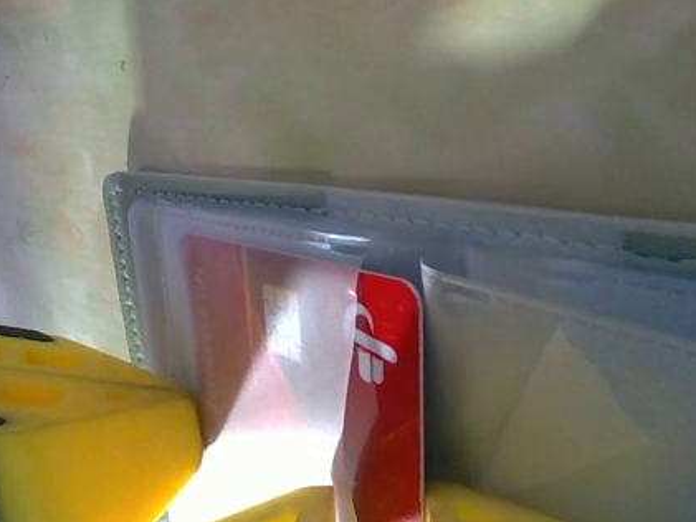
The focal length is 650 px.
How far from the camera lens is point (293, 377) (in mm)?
106

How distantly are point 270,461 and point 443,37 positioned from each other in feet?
0.259

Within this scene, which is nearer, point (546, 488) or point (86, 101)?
point (546, 488)

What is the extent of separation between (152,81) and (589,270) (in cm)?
8.3

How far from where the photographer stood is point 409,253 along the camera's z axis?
86 mm

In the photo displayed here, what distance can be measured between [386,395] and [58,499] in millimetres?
51

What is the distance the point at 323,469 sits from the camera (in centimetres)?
10.7

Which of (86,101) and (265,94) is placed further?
(86,101)

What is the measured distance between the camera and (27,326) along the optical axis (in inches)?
7.50

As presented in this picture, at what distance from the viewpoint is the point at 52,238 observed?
0.162 meters

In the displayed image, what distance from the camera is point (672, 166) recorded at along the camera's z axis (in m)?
0.063

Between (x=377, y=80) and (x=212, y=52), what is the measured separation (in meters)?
0.034

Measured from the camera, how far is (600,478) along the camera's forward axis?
0.248ft

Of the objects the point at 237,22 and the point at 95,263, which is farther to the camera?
the point at 95,263

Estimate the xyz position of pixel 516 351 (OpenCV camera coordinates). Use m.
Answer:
(0.021, 0.011, 0.078)

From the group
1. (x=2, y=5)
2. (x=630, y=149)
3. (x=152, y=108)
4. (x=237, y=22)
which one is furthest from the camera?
(x=2, y=5)

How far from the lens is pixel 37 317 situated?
18.4 centimetres

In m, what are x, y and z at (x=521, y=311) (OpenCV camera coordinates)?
(0.021, 0.006, 0.076)

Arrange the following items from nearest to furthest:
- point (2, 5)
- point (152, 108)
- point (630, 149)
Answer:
point (630, 149), point (152, 108), point (2, 5)

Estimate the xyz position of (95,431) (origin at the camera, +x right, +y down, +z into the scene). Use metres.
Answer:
(-0.040, 0.027, 0.101)

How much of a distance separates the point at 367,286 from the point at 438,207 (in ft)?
0.046

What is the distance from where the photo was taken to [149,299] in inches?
5.12
